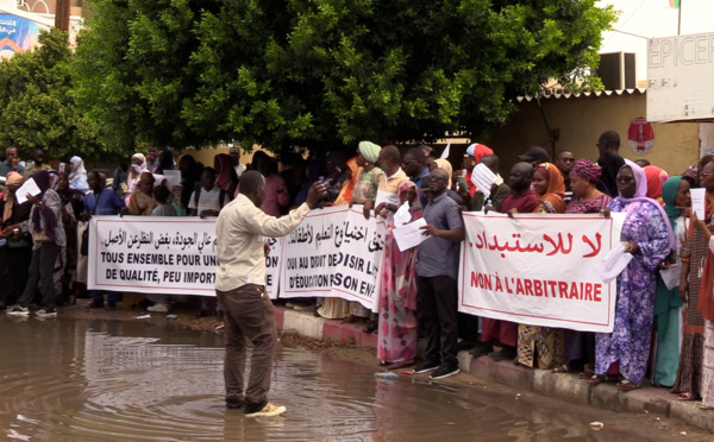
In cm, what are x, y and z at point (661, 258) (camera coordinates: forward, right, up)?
(837, 232, -29)

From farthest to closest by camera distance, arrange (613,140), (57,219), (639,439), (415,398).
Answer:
(57,219), (613,140), (415,398), (639,439)

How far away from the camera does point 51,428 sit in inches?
316

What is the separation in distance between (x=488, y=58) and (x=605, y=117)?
240 cm

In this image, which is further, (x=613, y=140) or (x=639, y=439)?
(x=613, y=140)

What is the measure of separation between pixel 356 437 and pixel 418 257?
2.98 metres

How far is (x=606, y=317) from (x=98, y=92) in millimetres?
9492

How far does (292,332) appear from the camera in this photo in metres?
13.1

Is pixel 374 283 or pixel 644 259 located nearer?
pixel 644 259

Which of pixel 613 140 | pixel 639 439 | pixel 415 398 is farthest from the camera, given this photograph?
pixel 613 140

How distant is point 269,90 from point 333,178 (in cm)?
141

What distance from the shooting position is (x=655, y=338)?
8641mm

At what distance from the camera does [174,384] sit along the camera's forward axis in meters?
9.84

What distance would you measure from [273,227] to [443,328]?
2.39 m

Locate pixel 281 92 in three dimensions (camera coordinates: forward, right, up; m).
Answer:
(13.77, -0.95, 1.62)

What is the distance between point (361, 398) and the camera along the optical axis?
918cm

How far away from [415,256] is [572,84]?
5452 millimetres

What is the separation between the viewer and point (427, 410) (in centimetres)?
865

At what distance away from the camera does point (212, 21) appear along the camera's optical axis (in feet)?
44.3

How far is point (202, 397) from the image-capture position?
30.2 ft

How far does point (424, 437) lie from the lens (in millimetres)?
7703

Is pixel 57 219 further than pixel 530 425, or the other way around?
pixel 57 219

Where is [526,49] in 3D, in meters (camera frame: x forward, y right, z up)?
(13.87, 2.15, 2.18)
